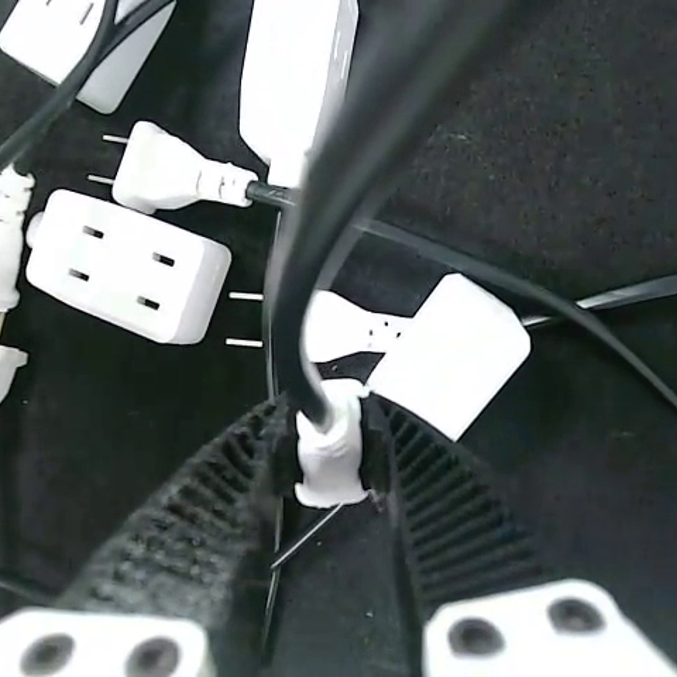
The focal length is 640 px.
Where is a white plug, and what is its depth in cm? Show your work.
Position in the image: (329, 454)
Opposite edges: (296, 444), (361, 444)
Size in the image = 361 − 296 = 65 px
Physical size ≈ 1.2 cm
Depth = focal length × physical size / size in the image = 640 × 1.2 / 65 = 11.8 cm
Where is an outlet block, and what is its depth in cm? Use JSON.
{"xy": [130, 287], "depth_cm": 16.3}
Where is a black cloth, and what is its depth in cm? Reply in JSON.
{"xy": [665, 169], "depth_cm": 16.5}
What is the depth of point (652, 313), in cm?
16.3
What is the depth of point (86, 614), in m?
0.077
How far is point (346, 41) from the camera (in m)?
0.159
